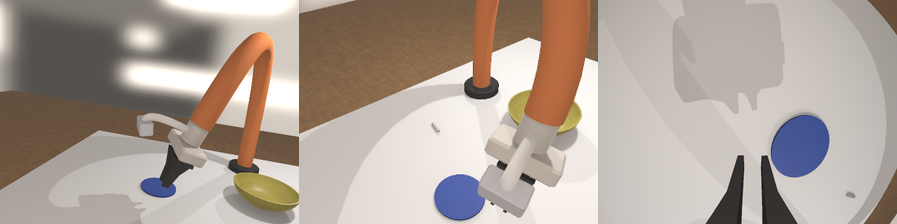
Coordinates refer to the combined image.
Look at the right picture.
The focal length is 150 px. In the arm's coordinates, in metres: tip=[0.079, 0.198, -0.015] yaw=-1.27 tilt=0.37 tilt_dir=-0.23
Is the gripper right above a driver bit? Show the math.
Driver bit: at (850, 195)
Spot straight below the gripper: (743, 141)
Gap right in the image ≈ 0.202 m
Gap up in the image ≈ -0.135 m
Image right, in the arm's axes = (cos(yaw), sin(yaw)) = (cos(-1.27), sin(-1.27)) = (0.296, -0.955)
Image up, in the arm's axes = (-sin(yaw), cos(yaw)) = (0.955, 0.296)
Move = gap right · image right + gap up · image up = 0.202 · (0.296, -0.955) + (-0.135) · (0.955, 0.296) = (-0.069, -0.233) m
Goal = tip + move = (0.079, 0.198) + (-0.069, -0.233) = (0.010, -0.035) m
Length of the move = √((-0.069)² + (-0.233)²) = 0.243 m
Lined up (within 0.02 m)? 0.243 ≥ 0.02, so no
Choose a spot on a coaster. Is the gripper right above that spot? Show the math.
Coaster: at (800, 146)
Spot straight below the gripper: (743, 141)
Gap right in the image ≈ 0.071 m
Gap up in the image ≈ -0.011 m
Image right, in the arm's axes = (cos(yaw), sin(yaw)) = (cos(-1.27), sin(-1.27)) = (0.296, -0.955)
Image up, in the arm's axes = (-sin(yaw), cos(yaw)) = (0.955, 0.296)
Move = gap right · image right + gap up · image up = 0.071 · (0.296, -0.955) + (-0.011) · (0.955, 0.296) = (0.011, -0.071) m
Goal = tip + move = (0.079, 0.198) + (0.011, -0.071) = (0.090, 0.127) m
Length of the move = √(0.011² + (-0.071)²) = 0.072 m
Lined up (within 0.02 m)? 0.072 ≥ 0.02, so no
